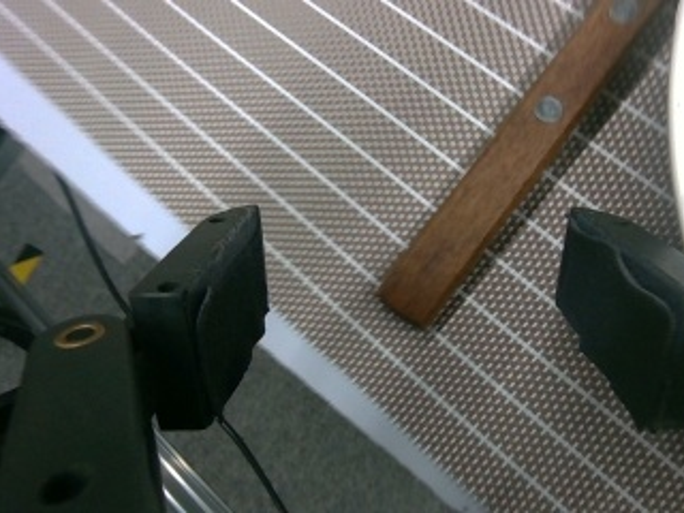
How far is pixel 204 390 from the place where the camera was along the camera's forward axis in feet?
0.255

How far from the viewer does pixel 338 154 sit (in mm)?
134

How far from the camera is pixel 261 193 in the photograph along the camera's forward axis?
140 mm

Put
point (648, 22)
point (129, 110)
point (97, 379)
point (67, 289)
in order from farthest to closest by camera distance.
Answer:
point (67, 289) → point (129, 110) → point (648, 22) → point (97, 379)

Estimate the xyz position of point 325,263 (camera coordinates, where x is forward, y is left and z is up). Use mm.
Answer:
(133, 4, -2)

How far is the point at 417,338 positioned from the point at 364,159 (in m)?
0.052

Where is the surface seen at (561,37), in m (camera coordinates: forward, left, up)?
(0.118, -0.058, 0.058)

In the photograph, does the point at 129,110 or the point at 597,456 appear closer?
the point at 597,456

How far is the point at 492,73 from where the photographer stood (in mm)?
122

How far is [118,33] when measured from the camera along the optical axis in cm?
15.8

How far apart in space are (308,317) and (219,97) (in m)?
0.073

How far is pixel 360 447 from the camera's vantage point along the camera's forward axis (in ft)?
2.472

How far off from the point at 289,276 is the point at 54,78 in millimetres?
109

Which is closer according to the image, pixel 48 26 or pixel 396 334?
pixel 396 334

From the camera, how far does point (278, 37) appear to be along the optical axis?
14.1cm

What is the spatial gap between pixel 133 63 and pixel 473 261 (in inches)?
4.95

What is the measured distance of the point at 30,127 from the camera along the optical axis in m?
0.166

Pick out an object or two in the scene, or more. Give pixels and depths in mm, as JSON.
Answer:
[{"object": "striped placemat", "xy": [358, 118], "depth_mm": 132}]
